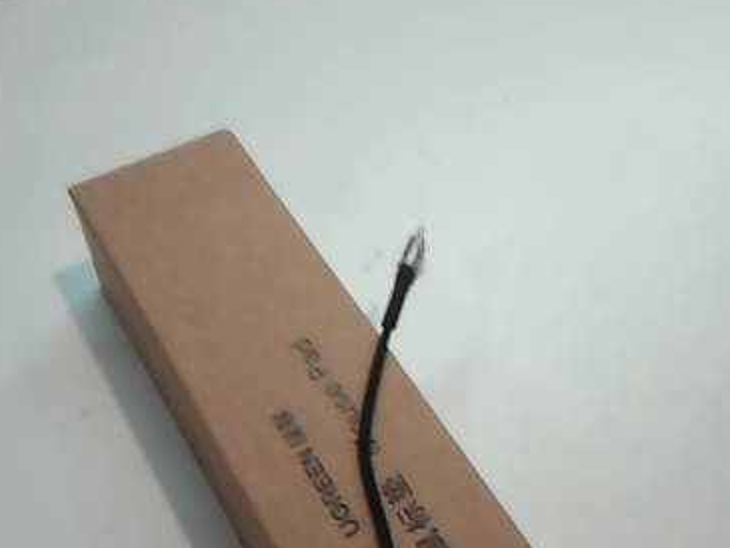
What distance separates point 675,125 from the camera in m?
0.479

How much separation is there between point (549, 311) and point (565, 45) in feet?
0.617

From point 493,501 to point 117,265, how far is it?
154mm

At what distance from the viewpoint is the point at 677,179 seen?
17.96 inches

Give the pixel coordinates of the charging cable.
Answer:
(367, 425)

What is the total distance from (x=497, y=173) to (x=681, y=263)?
0.100 metres

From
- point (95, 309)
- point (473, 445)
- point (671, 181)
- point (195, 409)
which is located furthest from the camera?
point (671, 181)

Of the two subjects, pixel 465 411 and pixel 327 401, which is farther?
pixel 465 411

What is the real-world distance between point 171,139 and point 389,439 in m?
0.227

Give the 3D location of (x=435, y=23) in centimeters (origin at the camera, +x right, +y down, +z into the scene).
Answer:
(4.1, -14.6, 51.9)

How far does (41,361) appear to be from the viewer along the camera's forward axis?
380 mm

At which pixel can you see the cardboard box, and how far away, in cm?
(333, 451), 29.0 cm

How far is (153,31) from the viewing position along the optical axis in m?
0.502

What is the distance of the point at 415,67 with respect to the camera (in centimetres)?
49.6

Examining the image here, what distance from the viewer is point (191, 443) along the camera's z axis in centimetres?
34.8

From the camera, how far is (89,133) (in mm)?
455

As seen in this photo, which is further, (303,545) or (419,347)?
(419,347)

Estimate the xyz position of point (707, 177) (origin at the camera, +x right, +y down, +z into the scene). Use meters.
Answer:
(0.177, -0.050, 0.458)

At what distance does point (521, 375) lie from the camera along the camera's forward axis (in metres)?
0.385
